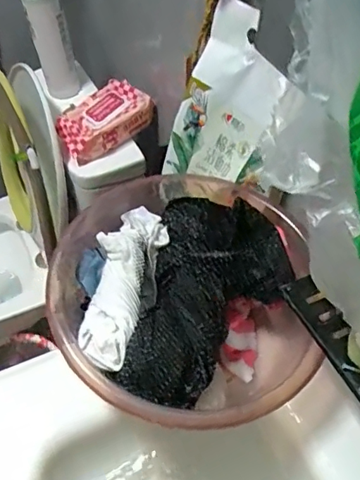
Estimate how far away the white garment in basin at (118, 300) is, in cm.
59.9
